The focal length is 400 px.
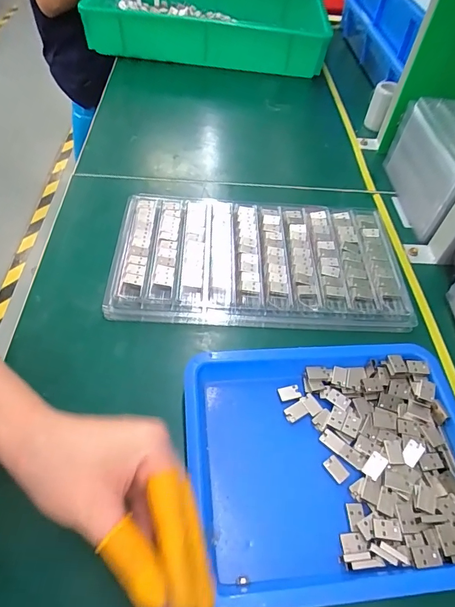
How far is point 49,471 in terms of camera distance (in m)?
0.209

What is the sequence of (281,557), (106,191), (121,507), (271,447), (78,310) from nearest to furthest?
(121,507) → (281,557) → (271,447) → (78,310) → (106,191)

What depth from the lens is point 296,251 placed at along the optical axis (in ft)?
1.378

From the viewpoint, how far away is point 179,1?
0.855 meters

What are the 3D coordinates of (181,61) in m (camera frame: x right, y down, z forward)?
(-0.086, -0.447, 0.733)

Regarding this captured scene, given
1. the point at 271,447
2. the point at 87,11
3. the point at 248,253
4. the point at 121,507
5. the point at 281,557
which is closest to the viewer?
the point at 121,507

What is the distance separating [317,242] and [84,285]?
9.83 inches

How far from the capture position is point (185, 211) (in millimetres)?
443

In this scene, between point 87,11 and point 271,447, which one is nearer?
point 271,447

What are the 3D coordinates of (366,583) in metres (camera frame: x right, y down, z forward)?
(0.084, 0.170, 0.241)

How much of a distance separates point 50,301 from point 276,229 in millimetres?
245

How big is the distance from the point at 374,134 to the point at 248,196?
0.237 meters

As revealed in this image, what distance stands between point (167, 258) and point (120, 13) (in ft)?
1.799

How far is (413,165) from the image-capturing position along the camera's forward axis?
1.846ft

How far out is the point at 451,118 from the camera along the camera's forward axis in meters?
0.502

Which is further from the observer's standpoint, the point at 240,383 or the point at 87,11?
the point at 87,11

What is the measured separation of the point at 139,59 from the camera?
736mm

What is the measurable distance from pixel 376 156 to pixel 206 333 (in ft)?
1.315

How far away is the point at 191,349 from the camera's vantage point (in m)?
0.363

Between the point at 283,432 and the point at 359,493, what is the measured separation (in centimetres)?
6.8

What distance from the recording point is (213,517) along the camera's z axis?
0.274 meters

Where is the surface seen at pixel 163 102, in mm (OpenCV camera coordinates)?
(-107, -333, 655)
